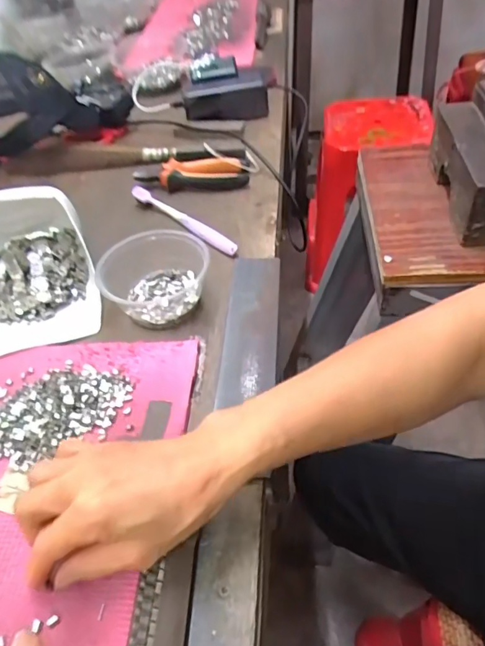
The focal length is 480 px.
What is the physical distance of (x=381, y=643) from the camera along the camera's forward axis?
83.2cm

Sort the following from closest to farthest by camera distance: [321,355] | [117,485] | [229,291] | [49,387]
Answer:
[117,485], [49,387], [229,291], [321,355]

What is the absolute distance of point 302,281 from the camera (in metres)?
1.56

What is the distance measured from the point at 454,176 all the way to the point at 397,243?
0.334 feet

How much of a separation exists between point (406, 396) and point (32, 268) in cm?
39.1

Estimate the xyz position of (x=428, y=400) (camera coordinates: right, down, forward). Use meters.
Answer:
(0.125, 0.052, 0.327)

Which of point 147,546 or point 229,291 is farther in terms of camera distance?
point 229,291

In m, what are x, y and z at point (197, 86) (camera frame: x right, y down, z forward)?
(-0.071, -0.371, 0.760)

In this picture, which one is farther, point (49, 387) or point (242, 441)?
point (49, 387)

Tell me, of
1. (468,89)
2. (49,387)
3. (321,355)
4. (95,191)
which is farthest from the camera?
(468,89)

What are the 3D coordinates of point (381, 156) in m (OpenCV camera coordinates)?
(0.208, -0.249, 0.725)

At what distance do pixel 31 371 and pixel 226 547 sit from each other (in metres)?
0.23

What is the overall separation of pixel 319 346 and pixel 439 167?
53.7cm

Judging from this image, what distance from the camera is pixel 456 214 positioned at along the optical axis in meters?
0.57

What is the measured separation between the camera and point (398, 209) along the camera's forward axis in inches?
24.60

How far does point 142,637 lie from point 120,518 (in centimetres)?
7.5

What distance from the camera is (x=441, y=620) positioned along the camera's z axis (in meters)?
0.51

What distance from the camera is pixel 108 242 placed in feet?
2.05

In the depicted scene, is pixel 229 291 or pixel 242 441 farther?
pixel 229 291

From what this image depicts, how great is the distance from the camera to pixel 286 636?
0.91m

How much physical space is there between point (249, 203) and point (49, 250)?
0.24 metres

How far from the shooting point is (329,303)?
3.235ft

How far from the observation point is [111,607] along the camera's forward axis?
0.979 ft
